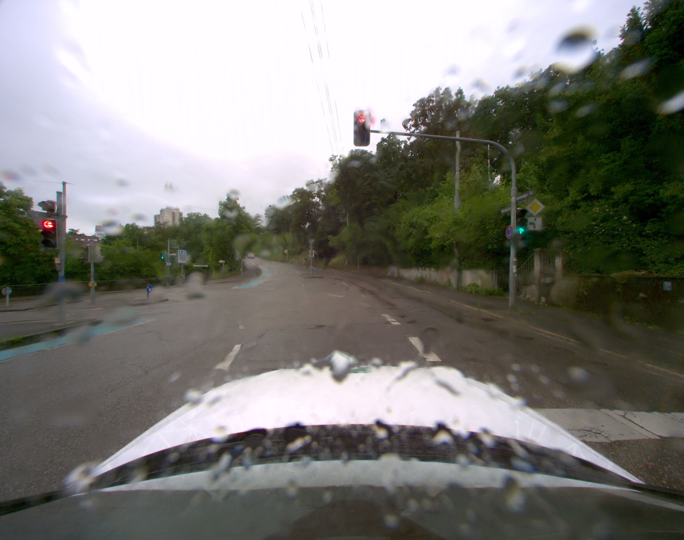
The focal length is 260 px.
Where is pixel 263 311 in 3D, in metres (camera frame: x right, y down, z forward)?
(-3.01, 1.54, 9.25)

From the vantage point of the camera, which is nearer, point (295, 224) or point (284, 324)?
point (284, 324)

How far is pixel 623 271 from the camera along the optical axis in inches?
259

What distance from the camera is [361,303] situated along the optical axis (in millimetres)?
10798

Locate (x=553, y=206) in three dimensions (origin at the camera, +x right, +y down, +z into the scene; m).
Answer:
(7.02, -2.08, 8.68)

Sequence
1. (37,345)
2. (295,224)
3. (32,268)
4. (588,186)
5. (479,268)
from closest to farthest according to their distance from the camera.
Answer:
(37,345) → (588,186) → (479,268) → (32,268) → (295,224)

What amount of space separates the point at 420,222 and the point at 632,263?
13.0 m

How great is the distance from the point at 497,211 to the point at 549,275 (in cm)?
315

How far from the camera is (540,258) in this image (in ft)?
30.8

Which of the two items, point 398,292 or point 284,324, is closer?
point 284,324

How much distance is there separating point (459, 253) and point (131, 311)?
16.4 m

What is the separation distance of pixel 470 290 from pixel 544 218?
496 centimetres

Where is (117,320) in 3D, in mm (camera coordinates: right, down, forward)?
(-7894, 1765, 8807)

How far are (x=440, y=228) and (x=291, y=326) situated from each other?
13296 mm

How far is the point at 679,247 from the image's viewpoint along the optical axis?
19.0 ft

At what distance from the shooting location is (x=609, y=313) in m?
6.91

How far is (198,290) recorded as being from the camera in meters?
19.6

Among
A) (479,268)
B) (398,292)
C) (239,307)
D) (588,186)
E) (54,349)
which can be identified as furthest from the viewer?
(398,292)

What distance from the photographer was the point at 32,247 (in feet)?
70.0

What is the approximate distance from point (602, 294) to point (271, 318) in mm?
9489

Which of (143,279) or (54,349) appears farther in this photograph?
(143,279)

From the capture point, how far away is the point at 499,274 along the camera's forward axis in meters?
12.2

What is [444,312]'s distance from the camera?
29.2ft
